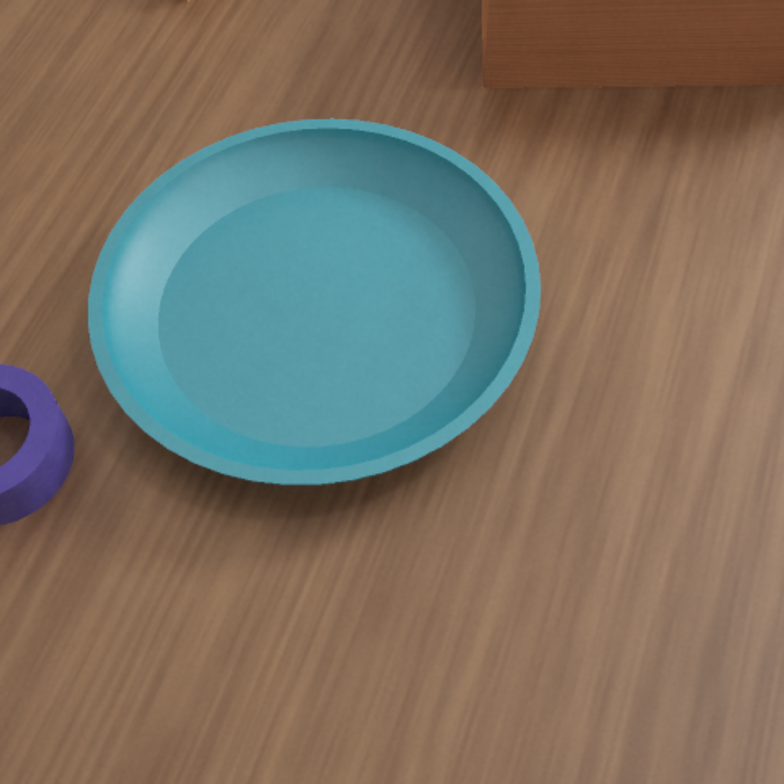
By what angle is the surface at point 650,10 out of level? 90°
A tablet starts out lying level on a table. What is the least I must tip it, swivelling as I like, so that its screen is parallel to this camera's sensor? 31°
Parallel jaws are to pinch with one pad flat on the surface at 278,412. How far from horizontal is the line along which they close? 90°
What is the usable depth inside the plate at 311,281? 1.4 centimeters
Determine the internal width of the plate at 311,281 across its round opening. 14.3 centimeters
